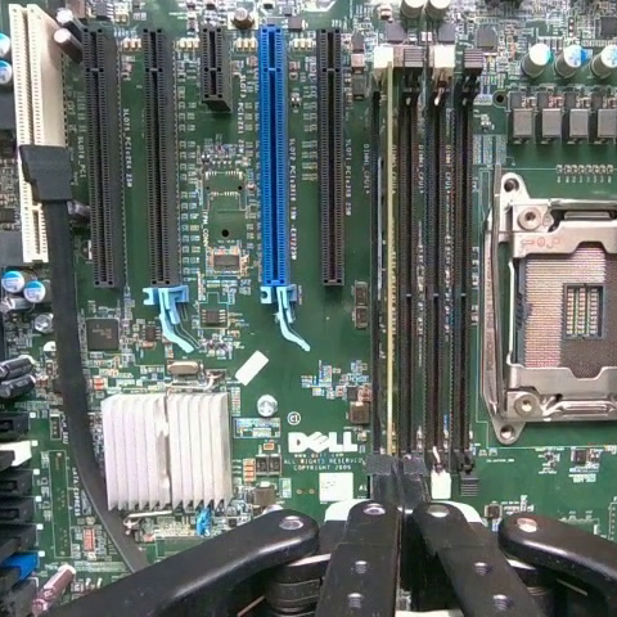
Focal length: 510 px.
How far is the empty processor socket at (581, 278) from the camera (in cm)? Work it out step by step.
True span ≈ 8.5 cm
Opposite edges: (581, 197), (581, 420)
Span in pixels = 420 - 197 = 223 px
Depth = focal length * true span / span in pixels = 510 * 8.5 / 223 = 19.4 cm
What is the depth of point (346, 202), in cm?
18.9
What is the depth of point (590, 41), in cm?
18.7
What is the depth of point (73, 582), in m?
0.20
